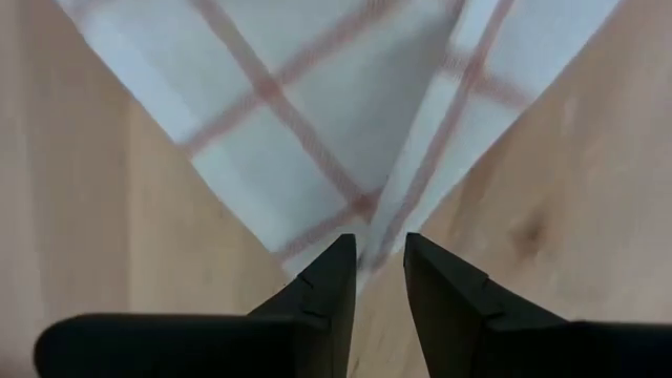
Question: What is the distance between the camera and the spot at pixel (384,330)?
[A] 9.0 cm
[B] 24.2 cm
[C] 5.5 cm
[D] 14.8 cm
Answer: [D]

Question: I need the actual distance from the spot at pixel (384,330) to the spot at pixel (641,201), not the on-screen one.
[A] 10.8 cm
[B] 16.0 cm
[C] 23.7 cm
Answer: [A]

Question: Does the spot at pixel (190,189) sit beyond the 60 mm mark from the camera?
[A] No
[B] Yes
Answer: [B]

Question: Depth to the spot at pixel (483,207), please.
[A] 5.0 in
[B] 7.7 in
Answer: [A]

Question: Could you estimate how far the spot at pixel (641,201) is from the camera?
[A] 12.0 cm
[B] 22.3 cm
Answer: [A]

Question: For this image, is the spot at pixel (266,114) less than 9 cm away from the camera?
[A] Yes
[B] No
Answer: [B]

